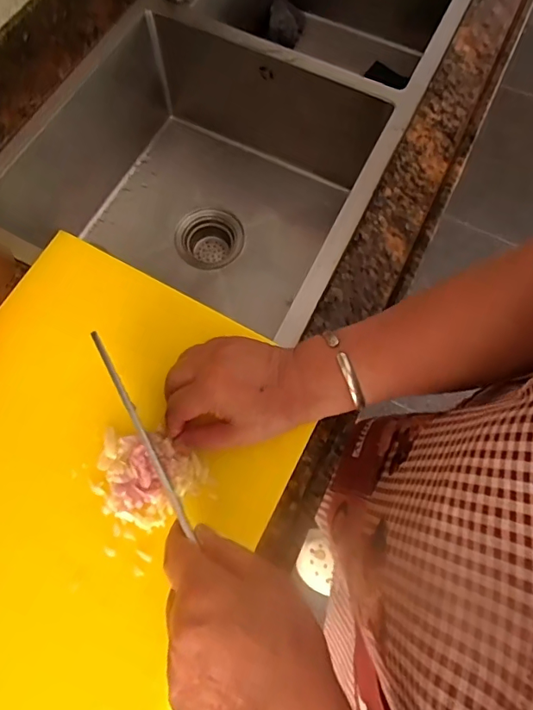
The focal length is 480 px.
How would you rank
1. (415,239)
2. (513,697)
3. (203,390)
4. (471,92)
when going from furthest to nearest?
(471,92)
(415,239)
(203,390)
(513,697)

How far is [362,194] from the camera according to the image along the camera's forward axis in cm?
56.3

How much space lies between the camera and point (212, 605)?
29.4cm

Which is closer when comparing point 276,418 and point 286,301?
point 276,418

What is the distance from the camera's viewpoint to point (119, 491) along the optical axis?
1.455 ft

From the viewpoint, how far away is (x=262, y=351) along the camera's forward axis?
0.427 m

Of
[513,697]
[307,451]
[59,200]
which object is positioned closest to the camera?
[513,697]

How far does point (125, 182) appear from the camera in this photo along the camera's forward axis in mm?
789

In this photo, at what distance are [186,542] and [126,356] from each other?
0.202 meters

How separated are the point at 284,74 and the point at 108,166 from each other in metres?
0.332

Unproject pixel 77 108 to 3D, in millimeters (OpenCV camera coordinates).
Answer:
(-293, -383, 697)

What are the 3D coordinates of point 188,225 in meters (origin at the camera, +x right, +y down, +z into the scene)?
(-0.128, -0.215, 0.768)

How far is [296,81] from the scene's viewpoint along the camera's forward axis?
63.6 cm

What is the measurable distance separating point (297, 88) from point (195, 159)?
0.776 feet

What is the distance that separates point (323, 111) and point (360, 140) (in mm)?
71

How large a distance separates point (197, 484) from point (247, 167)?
22.21 inches

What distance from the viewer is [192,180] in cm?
79.6

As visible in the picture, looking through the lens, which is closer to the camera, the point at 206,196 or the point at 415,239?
the point at 415,239

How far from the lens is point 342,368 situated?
1.305 ft

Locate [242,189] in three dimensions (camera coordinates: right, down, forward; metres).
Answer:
(-0.040, -0.285, 0.792)

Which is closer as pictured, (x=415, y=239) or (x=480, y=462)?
(x=480, y=462)

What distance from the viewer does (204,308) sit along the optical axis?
1.622ft

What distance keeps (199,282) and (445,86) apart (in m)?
0.452
